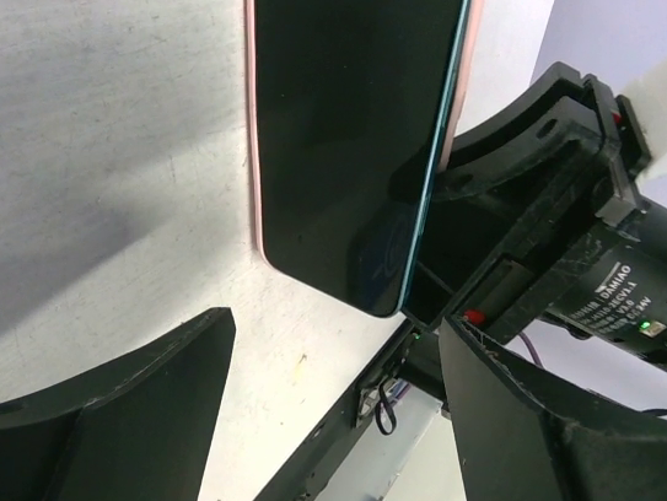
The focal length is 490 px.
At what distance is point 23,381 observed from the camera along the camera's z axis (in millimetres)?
150

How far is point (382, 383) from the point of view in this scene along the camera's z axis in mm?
485

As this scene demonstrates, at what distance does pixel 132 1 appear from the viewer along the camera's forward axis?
0.434 ft

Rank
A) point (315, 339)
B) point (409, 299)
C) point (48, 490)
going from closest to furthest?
1. point (48, 490)
2. point (409, 299)
3. point (315, 339)

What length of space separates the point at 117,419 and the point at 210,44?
12.4 centimetres

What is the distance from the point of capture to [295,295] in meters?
0.278

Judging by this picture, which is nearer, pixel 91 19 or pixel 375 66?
pixel 91 19

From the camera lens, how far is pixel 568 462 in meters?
0.060

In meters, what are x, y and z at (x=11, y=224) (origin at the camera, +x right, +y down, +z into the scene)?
(-0.084, -0.007, 0.129)

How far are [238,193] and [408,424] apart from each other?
2.209 feet

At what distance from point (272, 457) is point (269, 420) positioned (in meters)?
0.049

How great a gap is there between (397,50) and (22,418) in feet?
0.429

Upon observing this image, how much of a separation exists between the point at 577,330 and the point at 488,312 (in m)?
0.056

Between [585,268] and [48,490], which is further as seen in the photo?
[585,268]

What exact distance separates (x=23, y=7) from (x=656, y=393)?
2.606ft

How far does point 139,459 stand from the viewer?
8.7 cm

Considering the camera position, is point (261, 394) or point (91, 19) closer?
point (91, 19)

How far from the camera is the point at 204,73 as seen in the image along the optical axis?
0.531ft

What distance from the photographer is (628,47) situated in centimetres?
52.1

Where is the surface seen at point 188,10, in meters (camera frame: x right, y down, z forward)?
(-0.043, -0.072, 0.148)

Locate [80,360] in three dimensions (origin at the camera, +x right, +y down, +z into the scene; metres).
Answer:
(-0.086, 0.037, 0.165)

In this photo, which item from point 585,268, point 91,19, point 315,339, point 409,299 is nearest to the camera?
point 91,19

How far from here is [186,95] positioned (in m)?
0.159
